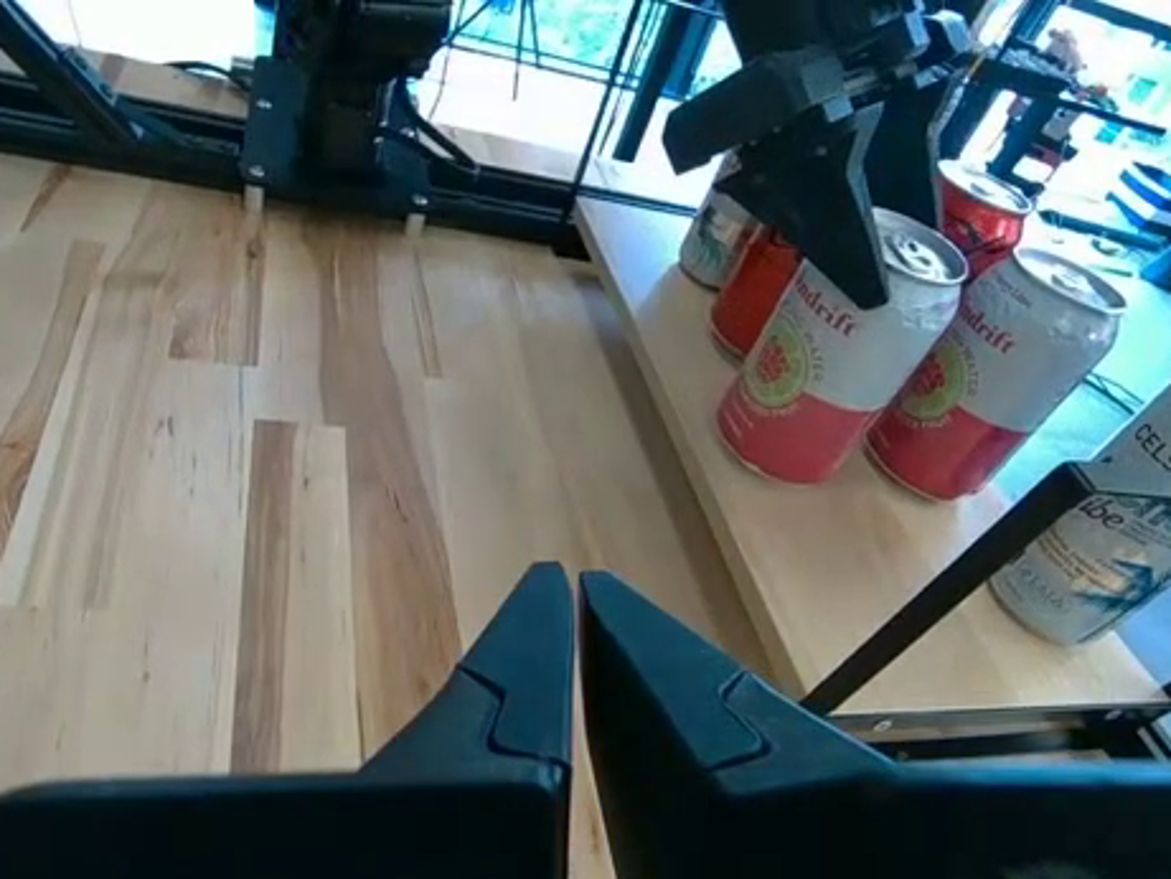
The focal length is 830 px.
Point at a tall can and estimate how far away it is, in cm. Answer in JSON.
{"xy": [834, 359], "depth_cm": 36.0}
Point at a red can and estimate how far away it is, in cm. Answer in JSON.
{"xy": [986, 204], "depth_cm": 43.1}
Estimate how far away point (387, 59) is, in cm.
50.6
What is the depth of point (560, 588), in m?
0.096
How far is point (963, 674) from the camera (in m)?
0.346
